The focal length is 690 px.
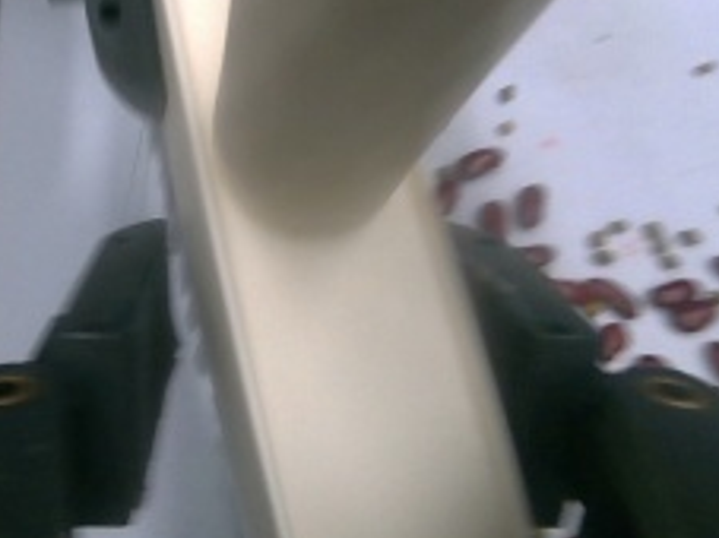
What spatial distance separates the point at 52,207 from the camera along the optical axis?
186mm

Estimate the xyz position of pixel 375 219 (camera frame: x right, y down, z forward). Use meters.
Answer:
(0.002, -0.006, 0.089)

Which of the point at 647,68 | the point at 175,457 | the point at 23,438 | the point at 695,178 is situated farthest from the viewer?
the point at 647,68

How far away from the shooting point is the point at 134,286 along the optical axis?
3.37 inches

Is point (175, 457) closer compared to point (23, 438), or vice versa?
point (23, 438)

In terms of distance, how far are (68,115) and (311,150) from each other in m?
0.153

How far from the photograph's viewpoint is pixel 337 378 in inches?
3.08

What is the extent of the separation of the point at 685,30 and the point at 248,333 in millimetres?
271

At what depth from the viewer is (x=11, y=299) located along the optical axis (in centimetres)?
17.0

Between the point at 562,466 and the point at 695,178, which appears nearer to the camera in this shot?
the point at 562,466

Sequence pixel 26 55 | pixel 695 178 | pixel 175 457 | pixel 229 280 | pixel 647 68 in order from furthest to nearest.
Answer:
pixel 647 68, pixel 695 178, pixel 26 55, pixel 175 457, pixel 229 280

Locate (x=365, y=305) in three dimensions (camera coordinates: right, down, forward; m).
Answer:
(0.000, 0.004, 0.083)

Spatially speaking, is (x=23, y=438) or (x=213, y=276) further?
(x=213, y=276)

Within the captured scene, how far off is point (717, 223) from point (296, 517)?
0.696ft

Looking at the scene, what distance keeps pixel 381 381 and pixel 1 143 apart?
16.4 cm

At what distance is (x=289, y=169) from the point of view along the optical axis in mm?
82

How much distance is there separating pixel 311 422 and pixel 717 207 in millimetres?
211

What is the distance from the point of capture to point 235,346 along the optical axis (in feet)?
0.254

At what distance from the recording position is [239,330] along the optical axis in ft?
0.256

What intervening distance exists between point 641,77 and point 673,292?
3.59 inches

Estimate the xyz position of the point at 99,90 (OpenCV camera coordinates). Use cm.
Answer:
(-8.3, -5.7, 20.9)

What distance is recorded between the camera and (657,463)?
0.218 feet

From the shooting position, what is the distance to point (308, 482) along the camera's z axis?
7.3 cm
